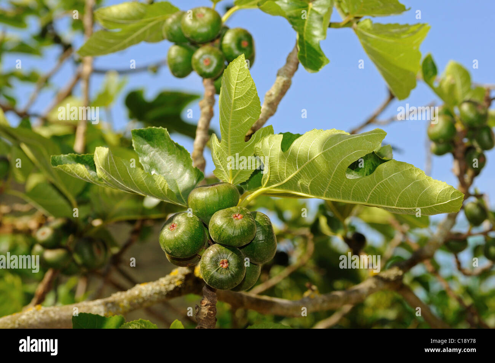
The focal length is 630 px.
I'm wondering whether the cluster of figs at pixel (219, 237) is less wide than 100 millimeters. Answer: Yes
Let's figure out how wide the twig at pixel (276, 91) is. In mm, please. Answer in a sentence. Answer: The real width of the twig at pixel (276, 91) is roughly 15 millimeters.
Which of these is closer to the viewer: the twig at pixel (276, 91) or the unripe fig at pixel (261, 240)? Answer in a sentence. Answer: Of the twig at pixel (276, 91) and the unripe fig at pixel (261, 240), the one in front from the camera's view is the unripe fig.
